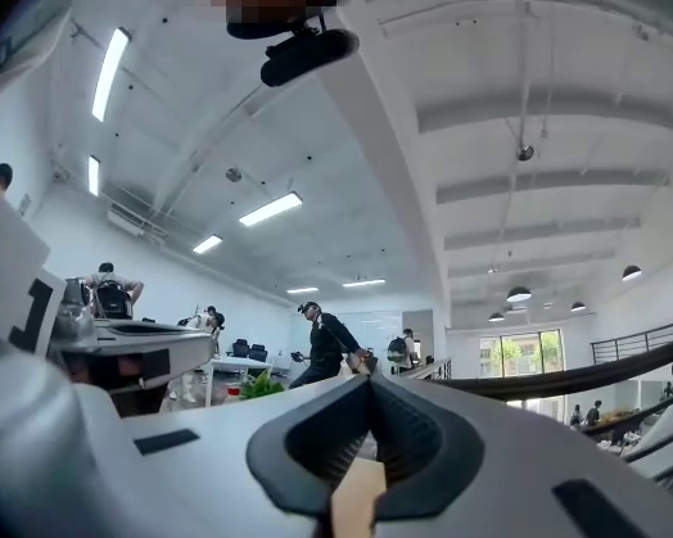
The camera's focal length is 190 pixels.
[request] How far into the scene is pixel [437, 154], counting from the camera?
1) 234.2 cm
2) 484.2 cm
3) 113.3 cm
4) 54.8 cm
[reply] 1
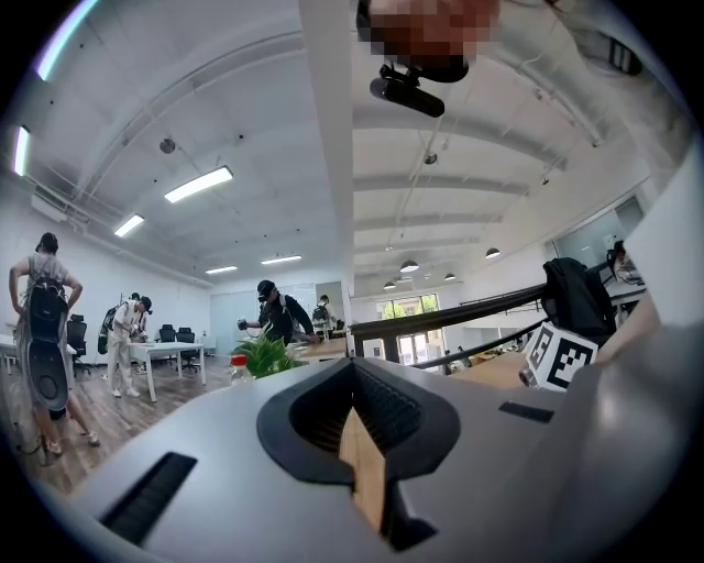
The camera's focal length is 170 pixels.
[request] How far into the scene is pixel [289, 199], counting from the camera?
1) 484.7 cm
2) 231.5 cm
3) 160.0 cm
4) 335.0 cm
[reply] 4
